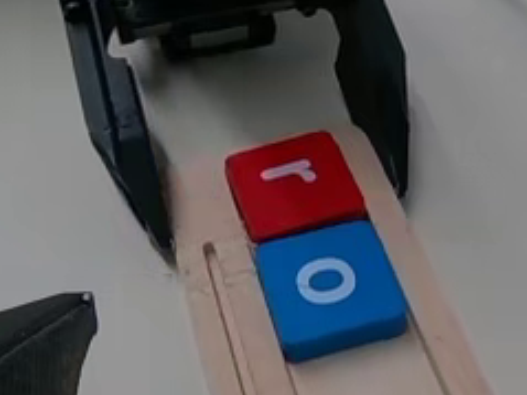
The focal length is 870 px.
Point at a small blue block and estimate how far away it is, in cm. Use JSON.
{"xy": [336, 299], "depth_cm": 21.0}
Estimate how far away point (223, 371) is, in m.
0.205
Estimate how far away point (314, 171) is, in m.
0.235
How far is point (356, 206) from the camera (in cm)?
22.6
